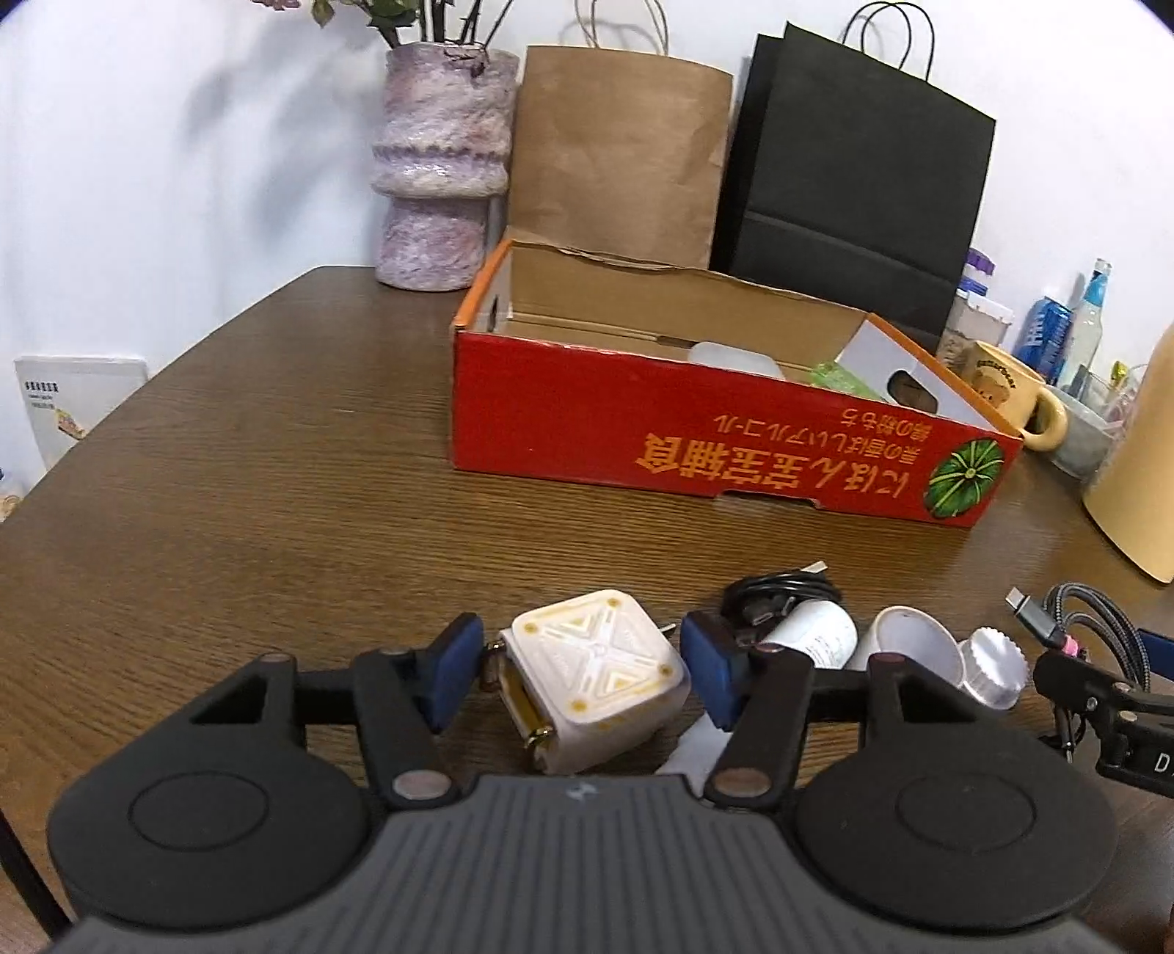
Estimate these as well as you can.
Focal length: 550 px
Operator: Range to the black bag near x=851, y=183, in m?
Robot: Roughly 0.408 m from the viewpoint.
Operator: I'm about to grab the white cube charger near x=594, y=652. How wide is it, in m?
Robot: Close to 0.047 m.
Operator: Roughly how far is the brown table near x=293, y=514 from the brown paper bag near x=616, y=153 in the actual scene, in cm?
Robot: ~43.1 cm
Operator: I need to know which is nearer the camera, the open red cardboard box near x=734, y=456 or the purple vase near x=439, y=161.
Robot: The open red cardboard box, it seems.
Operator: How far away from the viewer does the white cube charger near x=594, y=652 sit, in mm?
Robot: Roughly 138 mm from the viewpoint.
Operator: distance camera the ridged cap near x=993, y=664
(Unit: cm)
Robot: The ridged cap near x=993, y=664 sits about 16.7 cm away.
